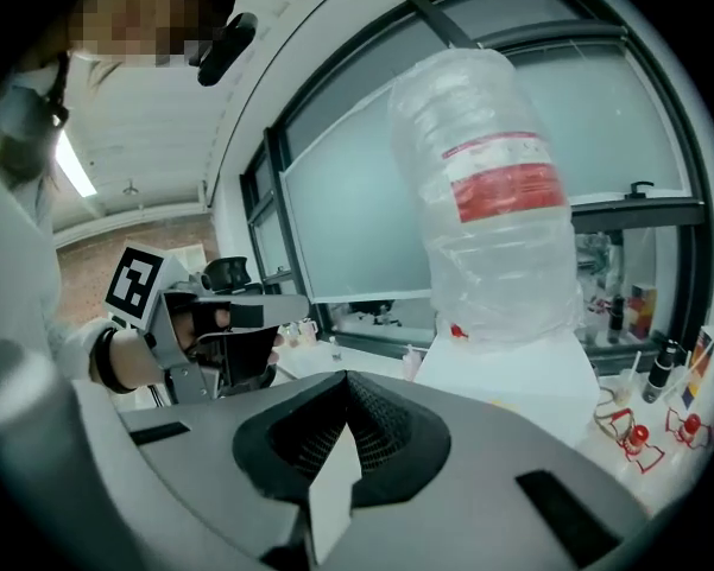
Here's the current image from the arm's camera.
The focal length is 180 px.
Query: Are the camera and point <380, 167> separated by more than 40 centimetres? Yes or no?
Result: Yes.
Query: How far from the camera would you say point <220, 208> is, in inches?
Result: 81 inches.
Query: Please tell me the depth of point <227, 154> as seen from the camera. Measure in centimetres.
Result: 151 centimetres.
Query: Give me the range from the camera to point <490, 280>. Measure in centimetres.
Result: 21 centimetres.
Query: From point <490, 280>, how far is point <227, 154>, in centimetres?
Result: 260 centimetres.
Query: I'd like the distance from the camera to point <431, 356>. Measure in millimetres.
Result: 315 millimetres.
